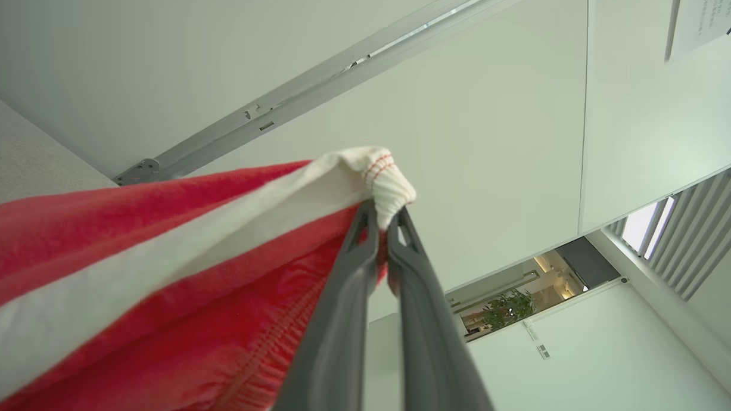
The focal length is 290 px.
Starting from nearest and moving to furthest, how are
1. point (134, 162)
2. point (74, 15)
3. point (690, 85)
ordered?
point (74, 15), point (134, 162), point (690, 85)

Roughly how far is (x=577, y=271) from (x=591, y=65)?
10.674 ft

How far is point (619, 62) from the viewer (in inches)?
26.04

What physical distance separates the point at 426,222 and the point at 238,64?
65.1cm

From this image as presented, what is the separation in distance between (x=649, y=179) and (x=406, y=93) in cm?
88.9

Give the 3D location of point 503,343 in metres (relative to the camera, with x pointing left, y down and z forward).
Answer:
(-1.387, 1.390, 2.921)

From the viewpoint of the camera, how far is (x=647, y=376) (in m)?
2.184

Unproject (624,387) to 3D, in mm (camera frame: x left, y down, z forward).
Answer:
(-2053, 1449, 2217)

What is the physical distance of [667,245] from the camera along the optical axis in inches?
85.54

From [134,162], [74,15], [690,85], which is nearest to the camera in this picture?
[74,15]

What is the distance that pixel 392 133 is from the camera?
704 mm

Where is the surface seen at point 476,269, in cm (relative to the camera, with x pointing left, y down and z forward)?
(-40.4, 23.2, 105.8)

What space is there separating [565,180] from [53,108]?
1.262 m

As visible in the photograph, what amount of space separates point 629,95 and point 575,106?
15.5cm

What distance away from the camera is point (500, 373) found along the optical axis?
2.751m

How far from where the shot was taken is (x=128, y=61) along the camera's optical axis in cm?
50.7

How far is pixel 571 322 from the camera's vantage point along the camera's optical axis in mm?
2745

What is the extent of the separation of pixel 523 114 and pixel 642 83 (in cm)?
32.7

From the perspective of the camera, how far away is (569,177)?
85.3 centimetres

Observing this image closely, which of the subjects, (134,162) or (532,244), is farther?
(532,244)

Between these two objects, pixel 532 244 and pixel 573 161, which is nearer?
pixel 573 161

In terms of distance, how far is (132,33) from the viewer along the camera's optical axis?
480mm
